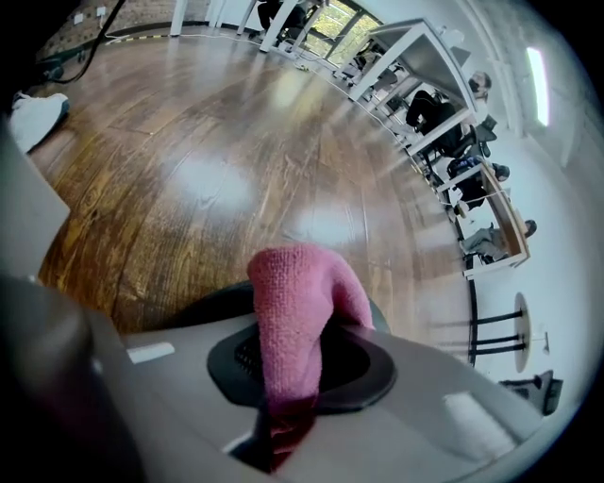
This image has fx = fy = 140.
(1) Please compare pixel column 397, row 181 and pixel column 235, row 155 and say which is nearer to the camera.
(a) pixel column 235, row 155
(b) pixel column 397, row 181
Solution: (a)
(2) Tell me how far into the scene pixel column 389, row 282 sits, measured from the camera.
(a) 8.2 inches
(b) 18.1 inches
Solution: (a)
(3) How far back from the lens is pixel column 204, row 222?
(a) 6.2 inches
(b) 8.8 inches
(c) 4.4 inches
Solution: (c)
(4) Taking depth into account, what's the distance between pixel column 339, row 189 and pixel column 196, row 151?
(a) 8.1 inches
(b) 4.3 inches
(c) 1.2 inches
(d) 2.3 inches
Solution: (a)
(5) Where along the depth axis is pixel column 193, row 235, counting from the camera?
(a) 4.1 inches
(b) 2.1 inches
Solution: (a)
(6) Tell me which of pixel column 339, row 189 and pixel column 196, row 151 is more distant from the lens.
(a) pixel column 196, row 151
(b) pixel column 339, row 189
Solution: (b)
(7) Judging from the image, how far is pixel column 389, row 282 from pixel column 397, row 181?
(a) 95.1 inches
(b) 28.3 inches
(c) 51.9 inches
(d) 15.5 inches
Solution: (d)
